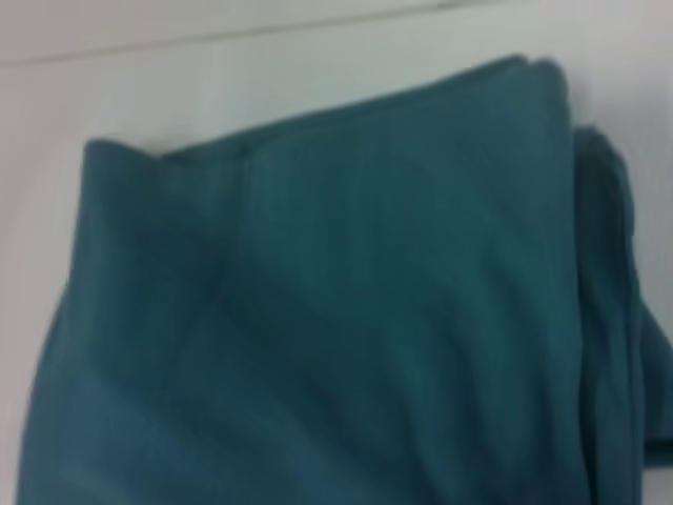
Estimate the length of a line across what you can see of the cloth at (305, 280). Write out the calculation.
Physical span: about 24.6 cm
Edges: (68, 280), (636, 280)
Apparent span = 636 - 68 = 568 px
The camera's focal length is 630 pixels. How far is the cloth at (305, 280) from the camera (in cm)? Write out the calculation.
Depth = focal length * physical span / apparent span = 630 * 24.6 / 568 = 27.3 cm
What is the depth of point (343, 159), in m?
0.292
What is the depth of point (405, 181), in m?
0.273
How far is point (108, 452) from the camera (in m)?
0.258
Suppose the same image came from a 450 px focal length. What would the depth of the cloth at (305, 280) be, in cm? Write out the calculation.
Depth = focal length * physical span / apparent span = 450 * 24.6 / 568 = 19.5 cm
